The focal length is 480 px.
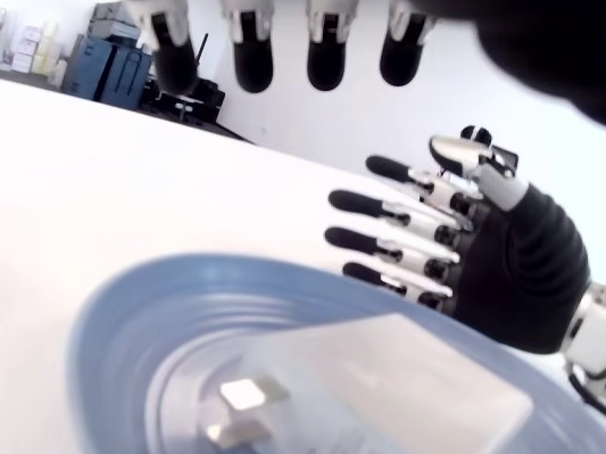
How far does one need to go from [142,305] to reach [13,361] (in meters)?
0.044

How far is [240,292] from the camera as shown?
16.2cm

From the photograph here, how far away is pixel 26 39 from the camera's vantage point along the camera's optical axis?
4867mm

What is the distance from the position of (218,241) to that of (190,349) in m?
0.149

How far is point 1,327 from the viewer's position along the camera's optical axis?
0.118 m

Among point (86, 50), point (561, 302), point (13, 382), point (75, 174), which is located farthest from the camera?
point (86, 50)

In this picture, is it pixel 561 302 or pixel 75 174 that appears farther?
pixel 75 174

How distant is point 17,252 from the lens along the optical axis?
0.158 metres

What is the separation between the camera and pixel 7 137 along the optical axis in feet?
0.922

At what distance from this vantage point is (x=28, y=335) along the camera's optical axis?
12.2 centimetres

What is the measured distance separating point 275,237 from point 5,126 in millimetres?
233

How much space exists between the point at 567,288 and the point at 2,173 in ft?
0.979

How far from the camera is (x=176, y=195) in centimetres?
33.1

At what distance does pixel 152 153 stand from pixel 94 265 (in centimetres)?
26.5

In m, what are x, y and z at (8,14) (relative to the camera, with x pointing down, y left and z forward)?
(-2.633, 3.748, 4.475)

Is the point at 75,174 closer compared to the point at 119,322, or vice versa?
the point at 119,322

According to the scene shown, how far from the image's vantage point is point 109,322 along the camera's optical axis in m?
0.112

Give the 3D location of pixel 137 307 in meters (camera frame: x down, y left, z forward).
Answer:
(0.023, 0.046, 0.126)

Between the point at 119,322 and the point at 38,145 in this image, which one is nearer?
the point at 119,322

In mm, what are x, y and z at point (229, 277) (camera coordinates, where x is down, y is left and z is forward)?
(17, 25, 162)

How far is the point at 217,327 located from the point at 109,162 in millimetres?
243

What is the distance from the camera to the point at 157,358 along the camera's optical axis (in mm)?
122

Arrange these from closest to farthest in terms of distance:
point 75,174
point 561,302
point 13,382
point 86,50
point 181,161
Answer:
point 13,382 < point 561,302 < point 75,174 < point 181,161 < point 86,50
